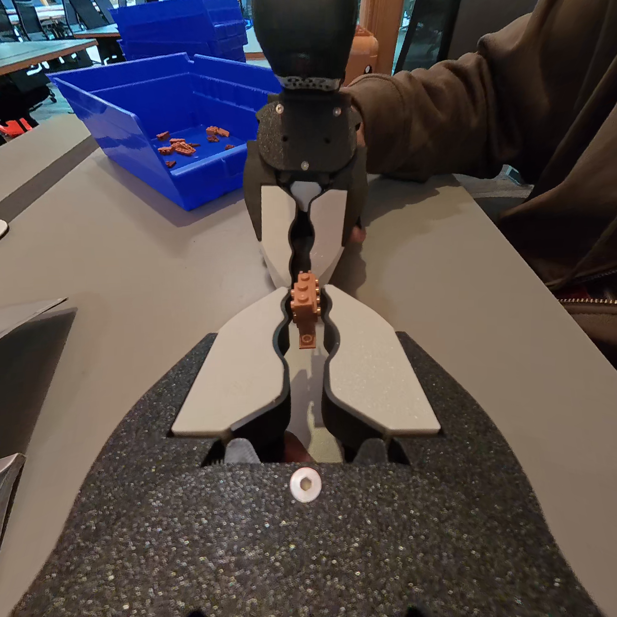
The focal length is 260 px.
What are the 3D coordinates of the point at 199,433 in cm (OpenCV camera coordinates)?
(-2.6, 3.0, 6.3)

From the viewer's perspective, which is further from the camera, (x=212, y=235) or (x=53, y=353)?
(x=212, y=235)

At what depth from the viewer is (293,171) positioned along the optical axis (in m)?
0.189

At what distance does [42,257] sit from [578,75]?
53.4 cm

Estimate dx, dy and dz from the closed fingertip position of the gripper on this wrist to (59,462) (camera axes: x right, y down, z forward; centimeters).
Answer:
(-14.5, 9.9, 0.8)

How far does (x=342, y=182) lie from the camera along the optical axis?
192mm

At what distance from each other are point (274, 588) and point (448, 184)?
418 mm

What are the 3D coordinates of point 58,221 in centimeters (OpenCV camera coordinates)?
(-30.3, -10.6, 31.3)

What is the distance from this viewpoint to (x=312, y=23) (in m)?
0.105

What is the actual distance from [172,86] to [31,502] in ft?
1.924

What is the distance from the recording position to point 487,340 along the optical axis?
19.7 cm

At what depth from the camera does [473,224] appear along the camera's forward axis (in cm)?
29.0

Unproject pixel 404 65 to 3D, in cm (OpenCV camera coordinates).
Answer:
(51.8, -130.8, 139.3)

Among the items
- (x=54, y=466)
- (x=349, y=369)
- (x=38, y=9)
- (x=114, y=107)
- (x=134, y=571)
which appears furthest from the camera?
(x=38, y=9)

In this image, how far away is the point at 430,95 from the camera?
0.866ft

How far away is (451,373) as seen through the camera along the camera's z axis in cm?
18.1

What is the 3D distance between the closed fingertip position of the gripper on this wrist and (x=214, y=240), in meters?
0.184

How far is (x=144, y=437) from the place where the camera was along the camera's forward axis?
0.062 m

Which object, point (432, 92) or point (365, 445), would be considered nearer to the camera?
point (365, 445)

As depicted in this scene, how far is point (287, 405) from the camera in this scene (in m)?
0.075

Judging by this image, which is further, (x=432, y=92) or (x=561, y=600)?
(x=432, y=92)

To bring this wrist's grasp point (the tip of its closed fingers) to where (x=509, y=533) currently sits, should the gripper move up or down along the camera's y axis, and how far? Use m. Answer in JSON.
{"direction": "down", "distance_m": 0.050}

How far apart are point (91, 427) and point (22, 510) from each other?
4.4 centimetres

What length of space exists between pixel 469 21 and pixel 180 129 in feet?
2.509

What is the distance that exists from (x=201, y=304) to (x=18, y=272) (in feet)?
0.657

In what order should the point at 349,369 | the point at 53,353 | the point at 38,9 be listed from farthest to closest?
the point at 38,9
the point at 53,353
the point at 349,369

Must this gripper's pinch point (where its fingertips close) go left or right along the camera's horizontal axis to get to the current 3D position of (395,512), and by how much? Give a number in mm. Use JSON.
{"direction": "right", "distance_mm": 16}
